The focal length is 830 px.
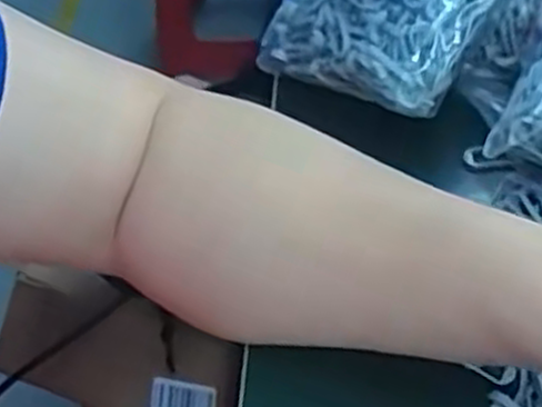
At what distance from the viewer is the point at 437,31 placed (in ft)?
1.290

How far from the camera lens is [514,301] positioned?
274 mm

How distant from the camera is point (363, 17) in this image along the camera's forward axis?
0.413 m

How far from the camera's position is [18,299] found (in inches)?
25.55

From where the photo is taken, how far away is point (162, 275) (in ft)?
1.157

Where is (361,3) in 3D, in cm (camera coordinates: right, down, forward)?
(4.5, -9.8, 41.5)

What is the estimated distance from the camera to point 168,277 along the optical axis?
35.2 cm

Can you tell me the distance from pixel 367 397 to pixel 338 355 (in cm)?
2.2

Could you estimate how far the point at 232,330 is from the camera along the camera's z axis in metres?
0.357

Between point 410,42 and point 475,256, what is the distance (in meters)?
0.143

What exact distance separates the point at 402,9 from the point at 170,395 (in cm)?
34.2

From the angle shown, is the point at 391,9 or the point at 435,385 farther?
the point at 391,9

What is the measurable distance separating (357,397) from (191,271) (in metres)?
0.086

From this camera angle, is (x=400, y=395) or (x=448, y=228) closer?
(x=448, y=228)

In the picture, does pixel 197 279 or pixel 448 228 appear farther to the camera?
pixel 197 279

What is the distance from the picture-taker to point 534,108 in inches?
13.94

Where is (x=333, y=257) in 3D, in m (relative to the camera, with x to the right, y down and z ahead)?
(0.024, 0.021, 0.321)

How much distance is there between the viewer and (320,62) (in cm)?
43.8

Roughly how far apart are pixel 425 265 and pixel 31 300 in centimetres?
42.2

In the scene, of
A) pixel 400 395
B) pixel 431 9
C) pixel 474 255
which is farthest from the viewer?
pixel 431 9

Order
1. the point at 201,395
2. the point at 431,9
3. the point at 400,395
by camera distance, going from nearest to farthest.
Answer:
the point at 400,395 → the point at 431,9 → the point at 201,395

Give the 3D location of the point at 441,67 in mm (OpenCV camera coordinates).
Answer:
(81, -65, 396)

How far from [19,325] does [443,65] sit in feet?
1.319
